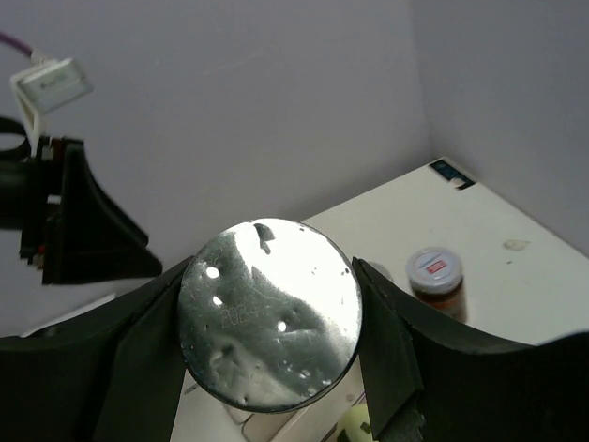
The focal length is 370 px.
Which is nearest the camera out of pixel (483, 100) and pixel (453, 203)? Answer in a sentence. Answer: Pixel (483, 100) is in front.
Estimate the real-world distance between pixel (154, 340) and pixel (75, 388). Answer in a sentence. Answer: They're about 3.5 cm apart.
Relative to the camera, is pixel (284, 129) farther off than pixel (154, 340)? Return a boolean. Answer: true
